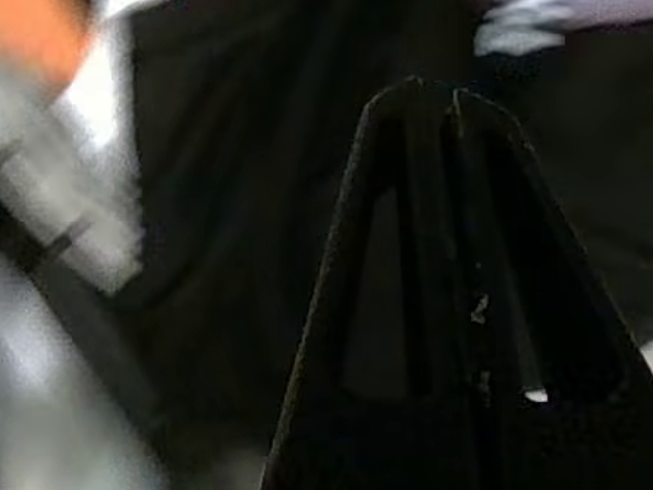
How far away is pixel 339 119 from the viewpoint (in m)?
0.326

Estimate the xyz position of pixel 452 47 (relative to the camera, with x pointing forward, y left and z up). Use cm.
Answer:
(32.0, -4.3, 6.8)

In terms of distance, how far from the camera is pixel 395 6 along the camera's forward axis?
0.316 metres

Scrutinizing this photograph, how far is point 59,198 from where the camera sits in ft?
1.298

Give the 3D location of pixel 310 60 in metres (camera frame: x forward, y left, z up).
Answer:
(0.322, 0.005, 0.063)

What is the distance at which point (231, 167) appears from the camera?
13.34 inches

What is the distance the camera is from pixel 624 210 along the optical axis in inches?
12.57

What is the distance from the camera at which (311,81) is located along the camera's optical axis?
1.063 feet

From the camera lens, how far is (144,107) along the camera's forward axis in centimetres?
33.7

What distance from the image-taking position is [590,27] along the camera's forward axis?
31.4 centimetres

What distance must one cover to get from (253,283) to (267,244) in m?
0.017

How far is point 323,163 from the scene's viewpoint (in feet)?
1.086

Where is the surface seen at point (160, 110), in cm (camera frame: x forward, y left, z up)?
(33.6, 5.8, 4.8)
